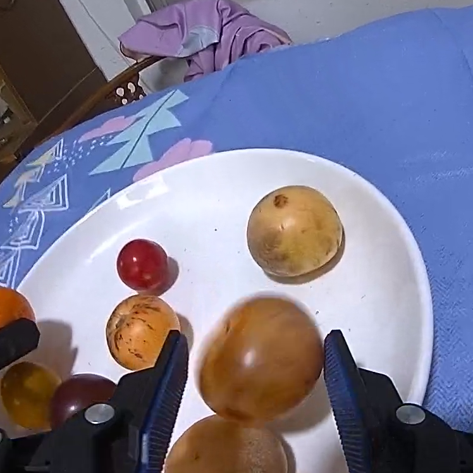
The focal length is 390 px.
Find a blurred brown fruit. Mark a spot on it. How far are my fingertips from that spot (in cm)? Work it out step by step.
Where the fingertips would meet: at (260, 349), depth ≈ 12.9 cm
Blurred brown fruit: at (260, 357), depth ≈ 10.6 cm
Forward = object depth - fingertip depth = 10.6 - 12.9 = -2.3 cm
Right of the fingertips ≈ 0.0 cm
Down from the fingertips ≈ -0.4 cm
Total distance = sqrt(forward^2 + right^2 + down^2) = sqrt((-2.3)^2 + 0.0^2 + (-0.4)^2) = 2.3 cm
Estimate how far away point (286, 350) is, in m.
0.107
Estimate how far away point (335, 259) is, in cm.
18.8
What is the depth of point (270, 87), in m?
0.359
